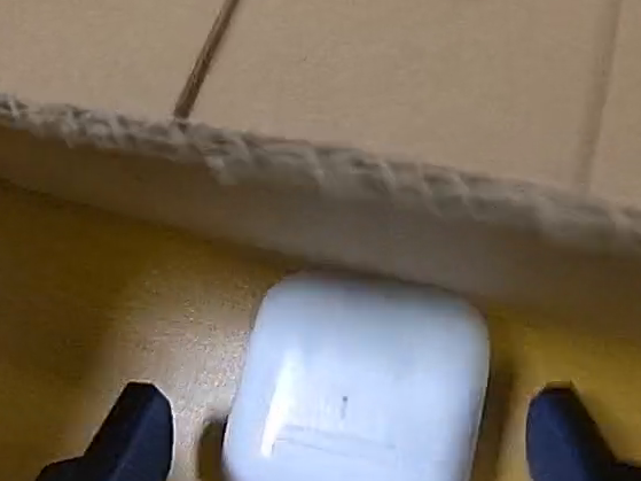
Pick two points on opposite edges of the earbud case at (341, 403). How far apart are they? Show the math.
Actual size ≈ 3.9 cm
Opposite edges: (237, 388), (481, 425)
Apparent size = √((481 - 237)² + (425 - 388)²) = 247 px
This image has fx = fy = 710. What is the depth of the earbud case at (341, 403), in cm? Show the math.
Distance = focal length · actual size / apparent size = 710 · 3.9 / 247 = 11.2 cm
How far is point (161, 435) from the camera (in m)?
0.11
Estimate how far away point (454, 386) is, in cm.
10.5
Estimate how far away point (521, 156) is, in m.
0.12
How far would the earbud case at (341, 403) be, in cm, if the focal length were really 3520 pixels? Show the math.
Distance = focal length · actual size / apparent size = 3520 · 3.9 / 247 = 55.6 cm
